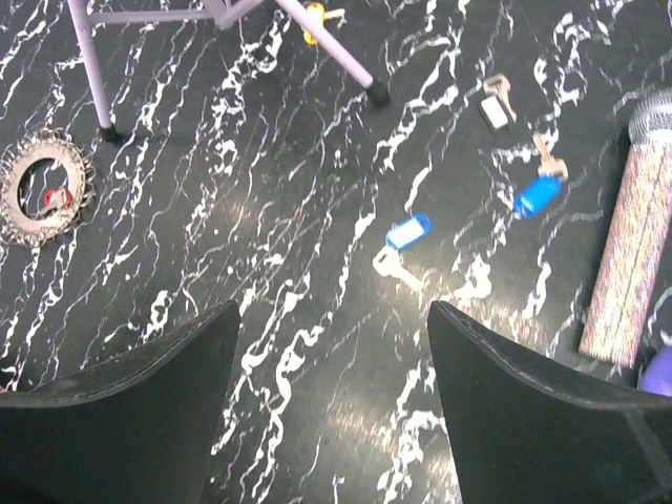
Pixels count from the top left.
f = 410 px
Held up as a printed transparency and seen from its printed side, which side of the glittery tube would the blue key tag located at column 404, row 233 be on, left or right?

Left.

Which way would a fan aimed from the blue key tag located at column 404, row 233 at the glittery tube push the air, left or right as seen by the camera?

Right.

